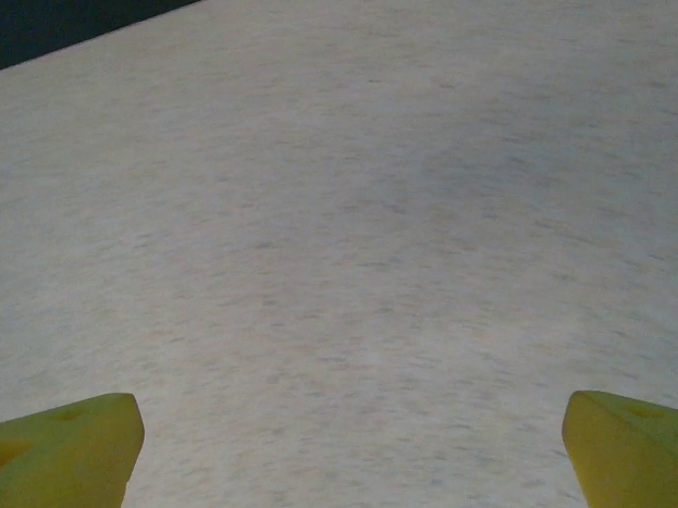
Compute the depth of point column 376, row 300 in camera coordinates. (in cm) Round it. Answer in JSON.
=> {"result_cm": 28}
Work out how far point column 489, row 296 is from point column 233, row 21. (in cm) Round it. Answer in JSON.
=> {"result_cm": 35}
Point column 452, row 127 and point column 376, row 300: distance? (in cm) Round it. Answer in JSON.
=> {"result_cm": 14}
